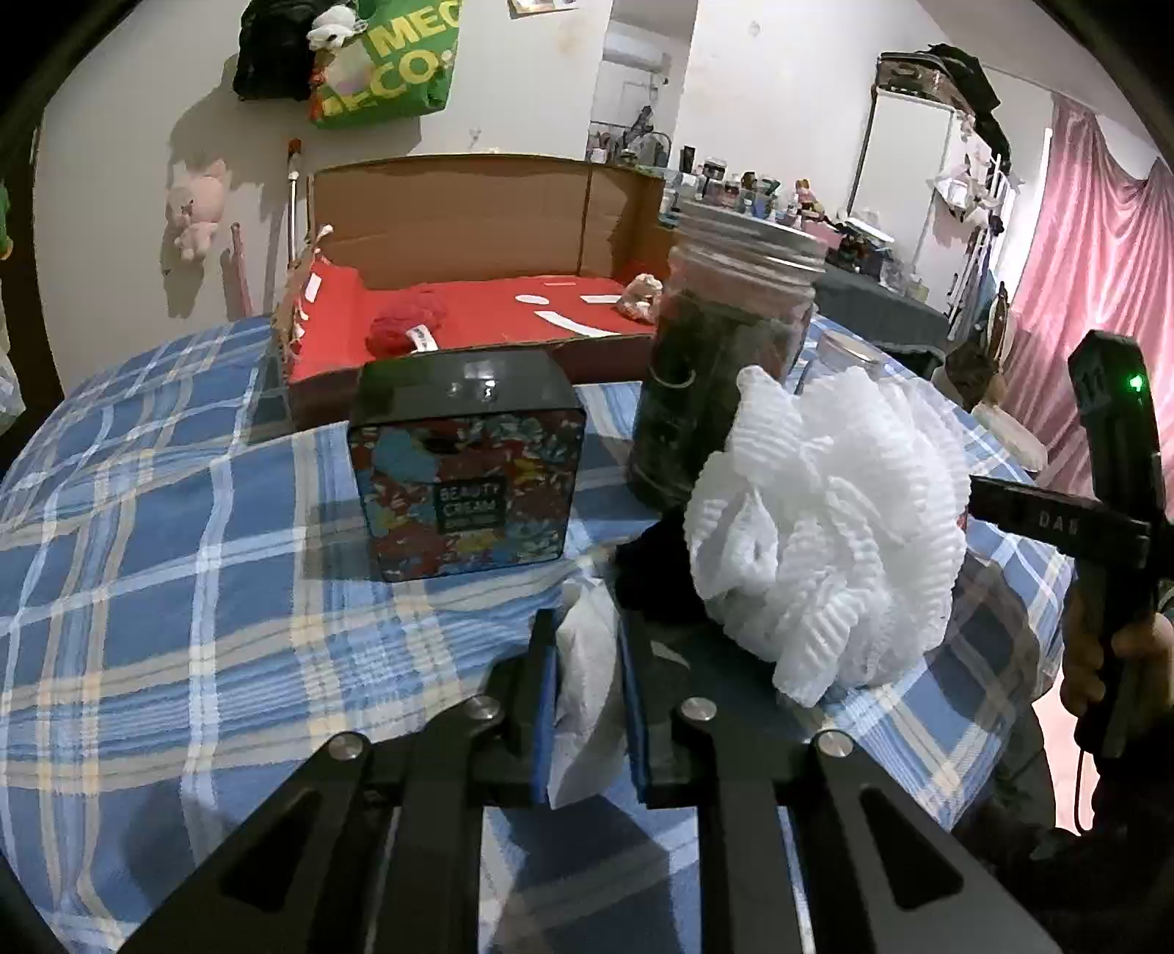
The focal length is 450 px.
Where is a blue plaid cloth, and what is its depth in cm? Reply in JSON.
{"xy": [221, 514], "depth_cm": 15.2}
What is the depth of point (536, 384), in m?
0.132
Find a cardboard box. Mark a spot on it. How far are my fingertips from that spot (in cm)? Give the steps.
Where the fingertips would meet: pixel (587, 627), depth ≈ 13.1 cm
Cardboard box: pixel (467, 445), depth ≈ 12.2 cm
Ahead = object depth − fingertip depth = 12.2 − 13.1 = -0.9 cm
Right of the fingertips ≈ -3.4 cm
Down from the fingertips ≈ -5.3 cm
Distance = √(ahead² + right² + down²) = √((-0.9)² + (-3.4)² + (-5.3)²) = 6.4 cm
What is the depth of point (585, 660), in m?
0.106
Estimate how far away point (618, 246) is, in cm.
45.8
